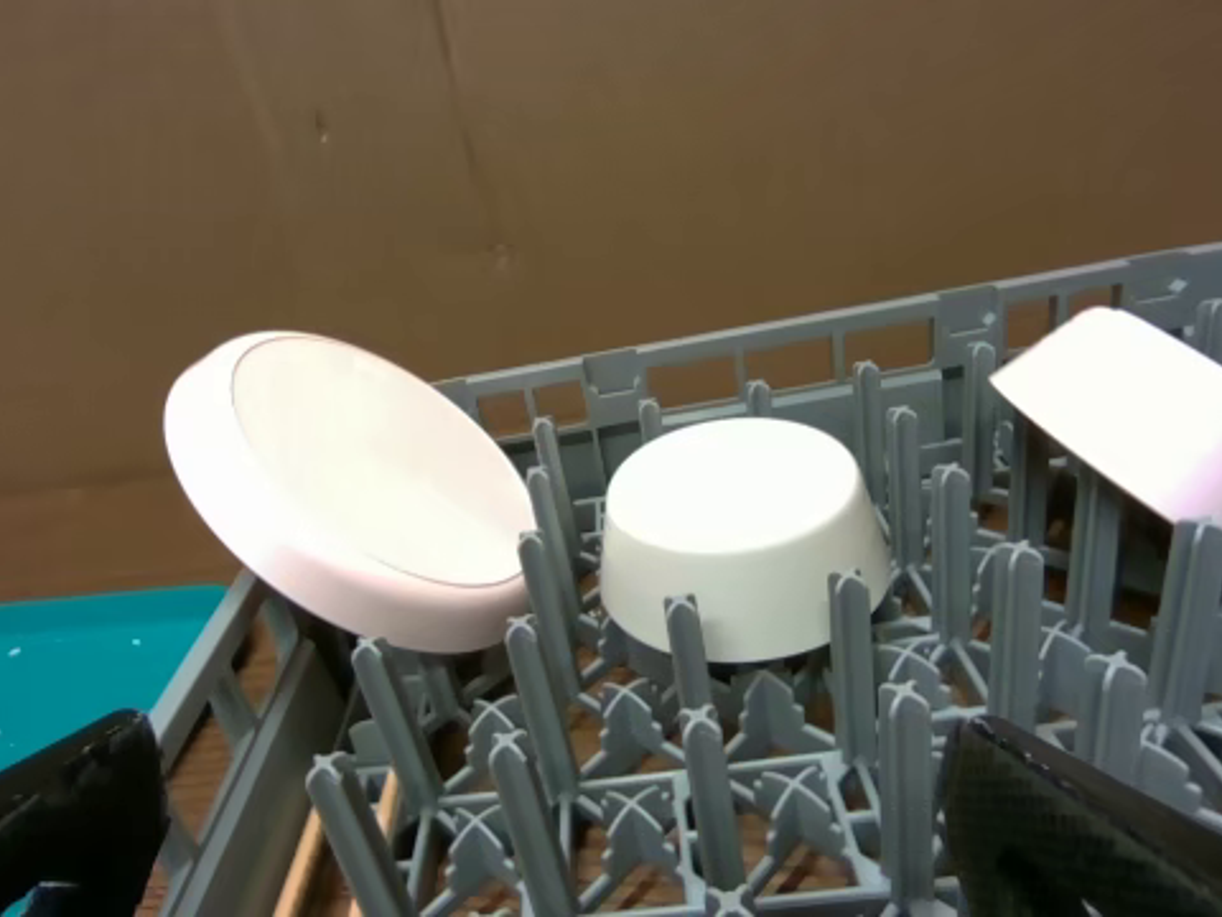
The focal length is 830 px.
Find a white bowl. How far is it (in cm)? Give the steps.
Position in the image: (739, 505)
Endpoints: (604, 540), (884, 540)
Size in the image = 884 - 604 = 280 px
Actual size ~ 10.7 cm
Distance = focal length * actual size / size in the image = 830 * 10.7 / 280 = 31.7 cm
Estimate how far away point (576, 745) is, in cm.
34.0
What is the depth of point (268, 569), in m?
0.290
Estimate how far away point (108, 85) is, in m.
0.569
